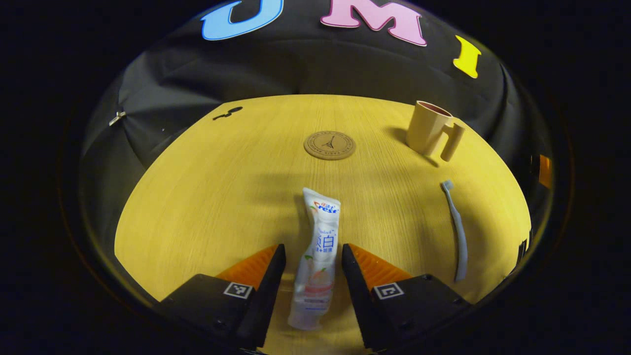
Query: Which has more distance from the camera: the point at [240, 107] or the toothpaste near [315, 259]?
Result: The point at [240, 107].
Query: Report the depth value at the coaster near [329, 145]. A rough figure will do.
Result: 26 cm.
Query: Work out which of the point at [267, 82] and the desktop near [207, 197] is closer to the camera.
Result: The desktop near [207, 197].
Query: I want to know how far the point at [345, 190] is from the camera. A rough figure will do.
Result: 19 cm.
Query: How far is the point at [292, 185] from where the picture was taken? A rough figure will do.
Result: 20 cm.
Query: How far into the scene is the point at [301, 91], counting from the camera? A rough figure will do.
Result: 49 cm.
